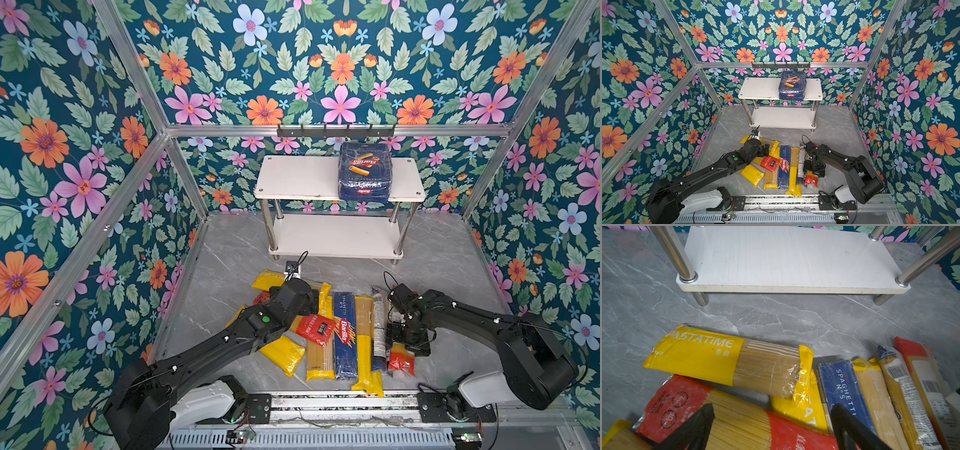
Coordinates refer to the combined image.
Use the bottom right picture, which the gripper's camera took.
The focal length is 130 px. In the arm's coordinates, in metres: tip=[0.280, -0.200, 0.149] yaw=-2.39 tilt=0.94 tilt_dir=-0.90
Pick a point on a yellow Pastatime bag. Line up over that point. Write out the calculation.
Yellow Pastatime bag: pixel (728, 359)
Going straight down, the gripper lands at: (764, 410)
Offset right in the image ≈ -0.060 m
Offset up in the image ≈ 0.067 m
Image right, in the arm's axes = (cos(yaw), sin(yaw)) = (cos(-2.39), sin(-2.39)) = (-0.731, -0.683)
Image up, in the arm's axes = (-sin(yaw), cos(yaw)) = (0.683, -0.731)
Move = offset right × image right + offset up × image up = -0.060 × (-0.731, -0.683) + 0.067 × (0.683, -0.731) = (0.090, -0.008) m
Target = tip + move = (0.280, -0.200) + (0.090, -0.008) = (0.370, -0.208) m
Length of the move = √(0.090² + (-0.008)²) = 0.090 m
Lined up before the move (within 0.02 m)? 0.090 ≥ 0.02, so no
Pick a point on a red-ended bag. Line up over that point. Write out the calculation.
Red-ended bag: pixel (737, 427)
Going straight down, the gripper lands at: (764, 410)
Offset right in the image ≈ -0.035 m
Offset up in the image ≈ -0.020 m
Image right, in the arm's axes = (cos(yaw), sin(yaw)) = (cos(-2.39), sin(-2.39)) = (-0.731, -0.683)
Image up, in the arm's axes = (-sin(yaw), cos(yaw)) = (0.683, -0.731)
Move = offset right × image right + offset up × image up = -0.035 × (-0.731, -0.683) + (-0.020) × (0.683, -0.731) = (0.012, 0.039) m
Target = tip + move = (0.280, -0.200) + (0.012, 0.039) = (0.292, -0.161) m
Length of the move = √(0.012² + 0.039²) = 0.041 m
Lined up before the move (within 0.02 m)? 0.041 ≥ 0.02, so no
